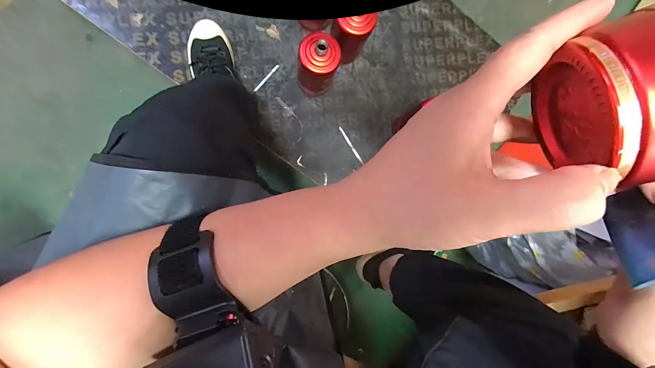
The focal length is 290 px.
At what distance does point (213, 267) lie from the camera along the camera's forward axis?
152 millimetres

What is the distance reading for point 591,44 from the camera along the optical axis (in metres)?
0.12

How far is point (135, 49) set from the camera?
652mm

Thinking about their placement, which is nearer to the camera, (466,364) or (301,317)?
(466,364)

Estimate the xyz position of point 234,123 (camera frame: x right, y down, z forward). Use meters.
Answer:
(-0.133, -0.087, 0.416)

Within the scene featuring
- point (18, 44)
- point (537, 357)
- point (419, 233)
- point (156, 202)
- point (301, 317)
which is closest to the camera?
point (419, 233)

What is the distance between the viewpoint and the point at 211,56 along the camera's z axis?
0.62m

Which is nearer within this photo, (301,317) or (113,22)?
(301,317)

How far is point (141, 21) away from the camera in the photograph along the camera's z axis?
0.67m

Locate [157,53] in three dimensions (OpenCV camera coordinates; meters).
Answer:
(-0.388, -0.297, 0.665)

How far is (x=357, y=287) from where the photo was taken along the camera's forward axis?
89.1cm

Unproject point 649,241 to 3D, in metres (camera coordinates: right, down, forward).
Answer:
(0.172, 0.031, 0.156)

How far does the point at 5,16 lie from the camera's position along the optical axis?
709mm

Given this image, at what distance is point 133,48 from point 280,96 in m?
0.34

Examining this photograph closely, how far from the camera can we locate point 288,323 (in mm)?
402

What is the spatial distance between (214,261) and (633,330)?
9.67 inches

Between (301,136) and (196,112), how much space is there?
38.0 cm

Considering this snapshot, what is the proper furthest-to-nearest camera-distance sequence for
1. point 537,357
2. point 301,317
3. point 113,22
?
point 113,22 → point 301,317 → point 537,357

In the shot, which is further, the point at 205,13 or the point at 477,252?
the point at 477,252

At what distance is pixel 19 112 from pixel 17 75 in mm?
90

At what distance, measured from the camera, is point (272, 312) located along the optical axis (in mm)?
321

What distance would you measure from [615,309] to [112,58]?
3.315 ft

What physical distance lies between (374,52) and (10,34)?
89.5cm
